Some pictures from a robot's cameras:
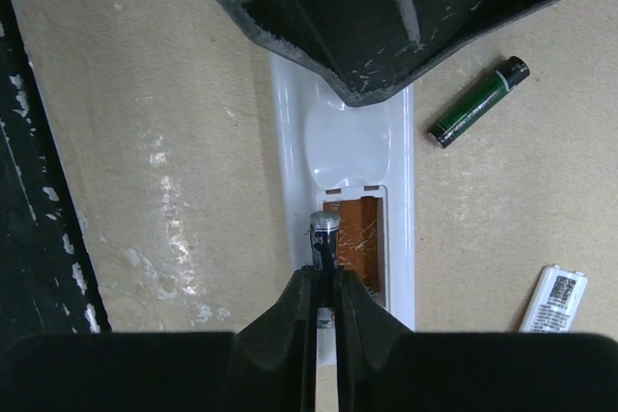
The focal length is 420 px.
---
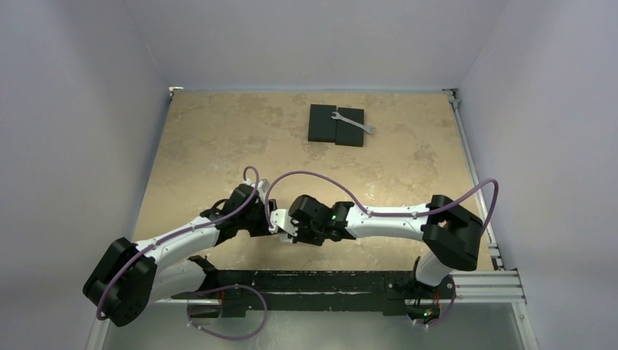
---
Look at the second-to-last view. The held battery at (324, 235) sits 1.6 cm from the gripper's fingertips.
